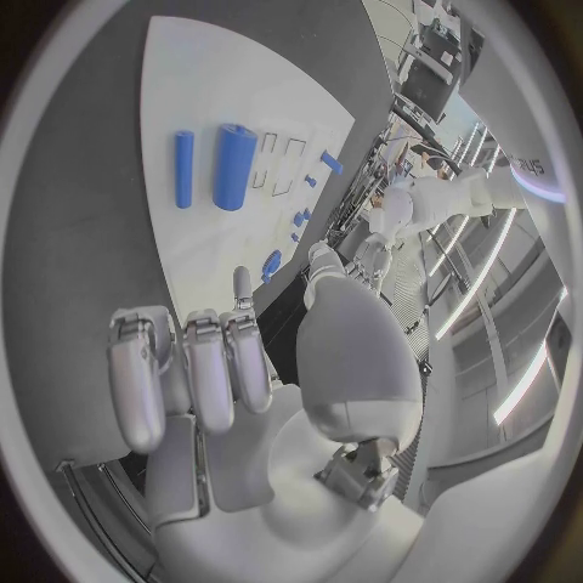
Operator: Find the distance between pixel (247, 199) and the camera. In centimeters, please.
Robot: 19.2 centimeters, roughly.
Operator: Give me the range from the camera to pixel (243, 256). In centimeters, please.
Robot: Maybe 28.4 centimeters.
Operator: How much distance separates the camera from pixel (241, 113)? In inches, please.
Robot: It's 4.2 inches away.
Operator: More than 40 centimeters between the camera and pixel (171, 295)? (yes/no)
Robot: No
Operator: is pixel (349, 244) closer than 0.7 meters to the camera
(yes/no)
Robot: No
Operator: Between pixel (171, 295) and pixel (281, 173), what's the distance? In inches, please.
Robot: Looks like 7.8 inches.
